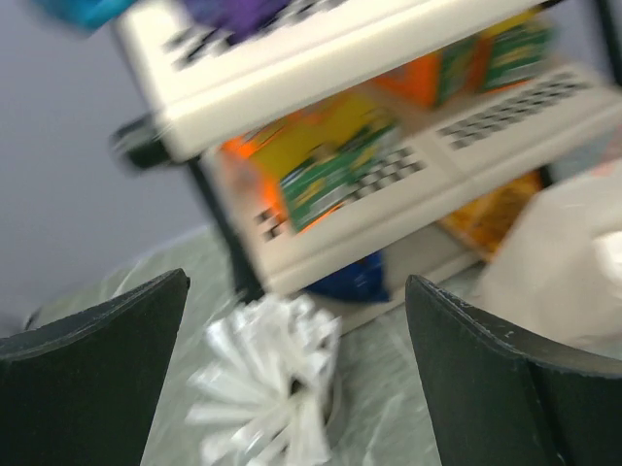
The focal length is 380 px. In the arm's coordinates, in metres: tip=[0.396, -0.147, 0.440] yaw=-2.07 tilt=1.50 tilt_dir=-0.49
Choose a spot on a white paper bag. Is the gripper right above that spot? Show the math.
White paper bag: pixel (551, 282)
Where the gripper would land: (349, 437)
Gap right in the image ≈ 0.203 m
Gap up in the image ≈ 0.099 m
Image right, in the arm's axes = (cos(yaw), sin(yaw)) = (cos(-2.07), sin(-2.07)) = (-0.479, -0.878)
Image up, in the arm's axes = (-sin(yaw), cos(yaw)) = (0.878, -0.479)
Move = gap right × image right + gap up × image up = 0.203 × (-0.479, -0.878) + 0.099 × (0.878, -0.479) = (-0.010, -0.226) m
Target = tip + move = (0.396, -0.147) + (-0.010, -0.226) = (0.386, -0.373) m
Length of the move = √((-0.010)² + (-0.226)²) = 0.226 m
Lined up (within 0.02 m)? 0.226 ≥ 0.02, so no
